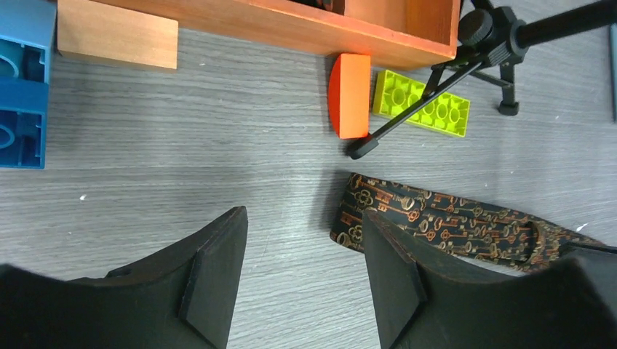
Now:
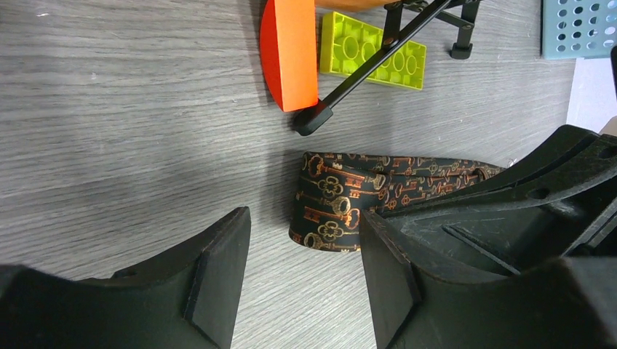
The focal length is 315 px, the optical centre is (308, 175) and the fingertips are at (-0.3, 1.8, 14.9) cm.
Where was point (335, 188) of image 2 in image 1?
[366, 200]
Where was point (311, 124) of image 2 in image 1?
[360, 150]
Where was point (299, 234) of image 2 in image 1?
[335, 233]
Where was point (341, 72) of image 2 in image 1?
[389, 114]
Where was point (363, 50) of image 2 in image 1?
[409, 99]
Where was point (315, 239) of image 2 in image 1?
[345, 238]
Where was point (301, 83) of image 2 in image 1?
[355, 118]
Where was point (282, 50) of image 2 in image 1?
[343, 93]
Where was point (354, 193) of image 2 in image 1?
[381, 206]
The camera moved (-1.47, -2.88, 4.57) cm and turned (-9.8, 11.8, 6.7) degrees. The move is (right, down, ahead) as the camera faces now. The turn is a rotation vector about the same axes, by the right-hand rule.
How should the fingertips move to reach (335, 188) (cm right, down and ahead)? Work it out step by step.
Same point in image 1: (366, 200)
Lens distortion: small
With the camera's turn undone = (366, 200) rotated by (9.8, -11.8, -6.7) degrees = (300, 143)
Parallax in y = 143 - 188 = -45 px
Pixels from centre = 143 - 175 = -32 px
Depth = (focal length * move down - pixels from centre * move ahead) / parallax = (315 * (-2.88) - (-32) * 4.57) / (-45) = (-907.2 - (-146.24)) / (-45) = -760.96 / (-45) = 16.9 cm
Right of the camera = (x - centre x) * depth / focal length = (335 - 308) * 16.9 / 315 = 1.4 cm
Down from the camera = (y - centre y) * depth / focal length = (188 - 175) * 16.9 / 315 = 0.7 cm
From the fingertips = (right, down, depth) - fingertips = (1.4, 0.7, 16.9) - (-0.3, 1.8, 14.9) = (1.7, -1.1, 2.0) cm
Would the fingertips close on that exact spot? no
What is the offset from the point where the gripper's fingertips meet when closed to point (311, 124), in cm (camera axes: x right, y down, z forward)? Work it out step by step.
Same point in image 1: (360, 150)
Lens distortion: small
With the camera's turn undone = (360, 150) rotated by (9.8, -11.8, -6.7) degrees = (289, 93)
Parallax in y = 93 - 124 = -31 px
Pixels from centre = 93 - 175 = -82 px
Depth = (focal length * move down - pixels from centre * move ahead) / parallax = (315 * (-2.88) - (-82) * 4.57) / (-31) = (-907.2 - (-374.74)) / (-31) = -532.46 / (-31) = 17.2 cm
Right of the camera = (x - centre x) * depth / focal length = (311 - 308) * 17.2 / 315 = 0.2 cm
Down from the camera = (y - centre y) * depth / focal length = (124 - 175) * 17.2 / 315 = -2.8 cm
From the fingertips = (right, down, depth) - fingertips = (0.2, -2.8, 17.2) - (-0.3, 1.8, 14.9) = (0.5, -4.6, 2.3) cm
Would the fingertips close on that exact spot? no
